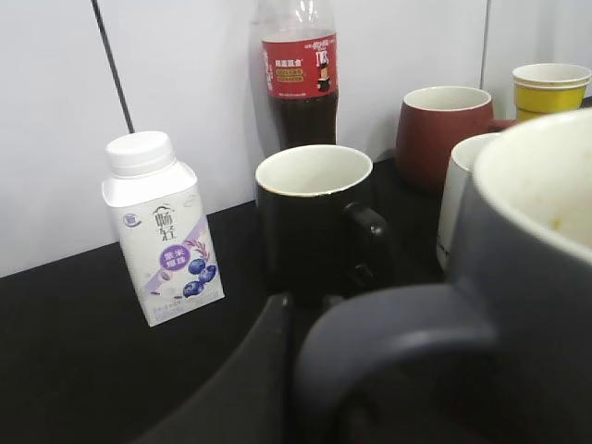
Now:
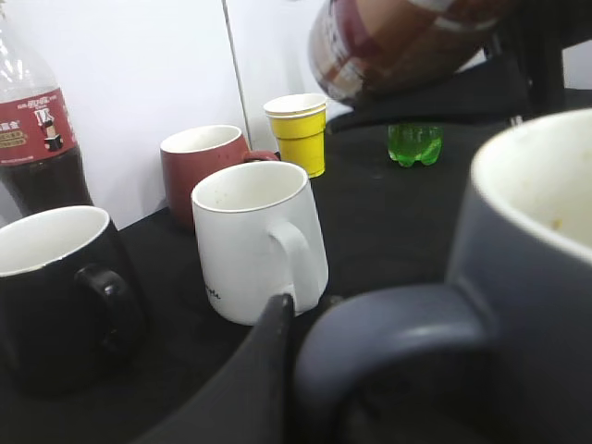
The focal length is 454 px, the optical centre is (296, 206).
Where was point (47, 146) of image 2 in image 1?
[318, 86]
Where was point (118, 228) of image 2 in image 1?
hidden
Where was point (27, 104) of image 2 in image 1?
[312, 45]
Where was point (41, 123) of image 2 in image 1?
[318, 64]
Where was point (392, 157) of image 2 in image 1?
out of view
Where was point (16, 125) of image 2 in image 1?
[299, 63]
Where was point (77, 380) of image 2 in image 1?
[319, 297]
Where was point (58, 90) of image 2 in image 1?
[335, 34]
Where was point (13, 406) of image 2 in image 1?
[265, 302]
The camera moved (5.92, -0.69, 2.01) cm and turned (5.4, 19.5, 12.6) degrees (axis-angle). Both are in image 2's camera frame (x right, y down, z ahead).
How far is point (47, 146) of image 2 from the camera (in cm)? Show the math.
Same point in image 1: (318, 86)
Lens distortion: small
With the camera's turn undone = (318, 86) rotated by (-5.4, -19.5, -12.6) degrees = (138, 141)
Shift in x = 138 − 47 = 91 px
Pixels from centre = 138 − 296 = -158 px
Depth = (focal length × move right − pixels from centre × move ahead) ÷ shift = (454 × 5.92 − (-158) × 2.01) ÷ 91 = (2687.68 − (-317.58)) ÷ 91 = 3005.26 ÷ 91 = 33.0 cm
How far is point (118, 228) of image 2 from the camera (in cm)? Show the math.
Same point in image 1: hidden, so can't triangulate
Estimated depth ≈ 46.9 cm
